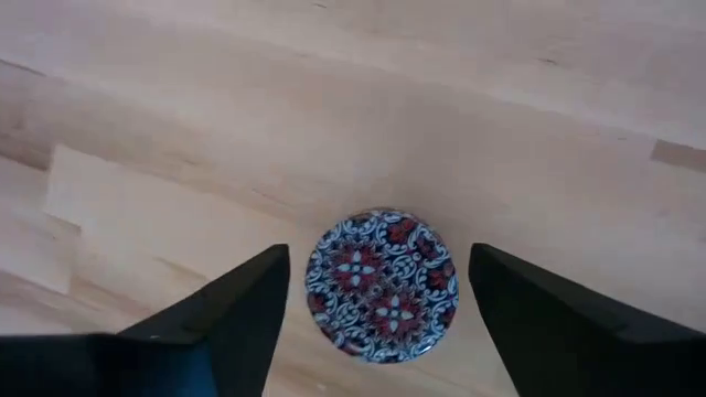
<question>I'm trying to figure out how much farther back point (241,55) is than point (662,154). Any idea? Measure in cm. Digits only.</question>
<answer>3.3</answer>
<question>Need to know the nearer one: point (59,138) or the small round tin @ (380,283).</question>
<answer>small round tin @ (380,283)</answer>
<question>Could you estimate how far point (230,193) is from the camera? Measure in cm. Digits only.</question>
<answer>19.5</answer>
<question>depth from camera for point (455,121)
Measure in cm. Digits only.</question>
<answer>17.3</answer>
<question>Estimate the camera's range to point (499,344). Measure in cm. Digits only.</question>
<answer>9.1</answer>
